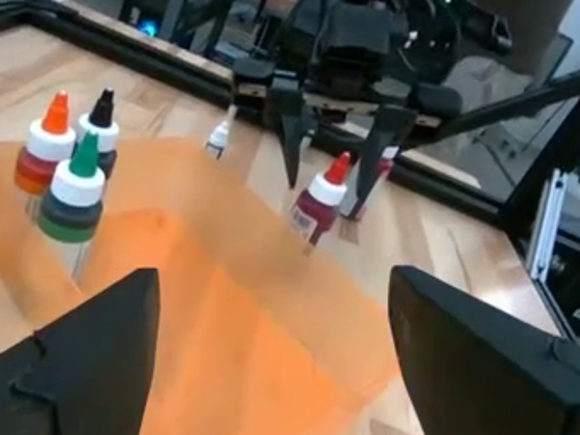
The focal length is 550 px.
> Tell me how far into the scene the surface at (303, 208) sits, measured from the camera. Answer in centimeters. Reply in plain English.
In camera coordinates, the surface at (303, 208) has a depth of 45 centimeters.
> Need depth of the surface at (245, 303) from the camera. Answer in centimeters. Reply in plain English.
The camera is separated from the surface at (245, 303) by 43 centimeters.
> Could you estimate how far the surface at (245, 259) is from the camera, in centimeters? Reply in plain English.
Relative to the camera, the surface at (245, 259) sits at a depth of 45 centimeters.
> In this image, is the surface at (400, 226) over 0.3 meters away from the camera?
Yes.
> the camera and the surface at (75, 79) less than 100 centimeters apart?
Yes.
